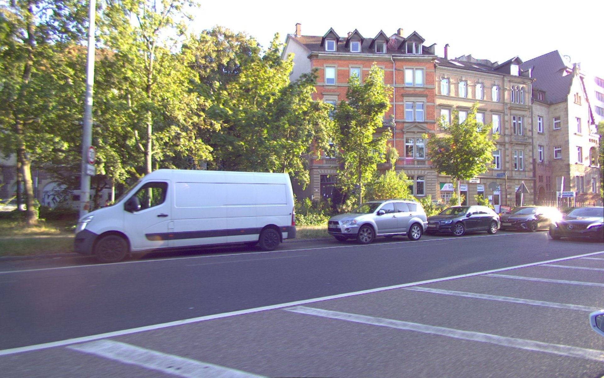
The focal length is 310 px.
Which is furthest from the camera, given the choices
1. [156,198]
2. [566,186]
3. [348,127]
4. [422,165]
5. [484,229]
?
[566,186]

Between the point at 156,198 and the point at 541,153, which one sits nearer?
the point at 156,198

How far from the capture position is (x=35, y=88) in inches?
430

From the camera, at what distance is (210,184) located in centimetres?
912

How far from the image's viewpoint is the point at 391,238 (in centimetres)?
1297

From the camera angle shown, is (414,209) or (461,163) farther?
(461,163)

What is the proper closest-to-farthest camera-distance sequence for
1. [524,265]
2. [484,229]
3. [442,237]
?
1. [524,265]
2. [442,237]
3. [484,229]

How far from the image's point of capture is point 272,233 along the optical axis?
993 centimetres

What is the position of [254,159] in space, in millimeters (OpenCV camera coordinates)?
(-1942, -1188, 12087)

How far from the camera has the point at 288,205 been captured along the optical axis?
1025cm

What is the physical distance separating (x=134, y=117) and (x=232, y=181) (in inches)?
250

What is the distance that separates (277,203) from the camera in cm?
1009

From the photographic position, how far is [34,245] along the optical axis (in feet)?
29.3

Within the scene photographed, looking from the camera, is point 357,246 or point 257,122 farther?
point 257,122

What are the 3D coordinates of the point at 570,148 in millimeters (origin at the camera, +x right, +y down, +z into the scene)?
(32627, -5060, 37963)

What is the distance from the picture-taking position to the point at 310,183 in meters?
32.4

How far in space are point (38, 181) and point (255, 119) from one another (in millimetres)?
35899

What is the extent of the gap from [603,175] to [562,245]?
5237 centimetres

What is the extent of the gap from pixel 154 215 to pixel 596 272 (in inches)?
409

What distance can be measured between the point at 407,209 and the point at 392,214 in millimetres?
883

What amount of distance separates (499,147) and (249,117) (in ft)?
114

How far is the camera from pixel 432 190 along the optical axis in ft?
108

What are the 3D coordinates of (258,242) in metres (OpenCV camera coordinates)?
(-1.44, 1.55, 9.77)
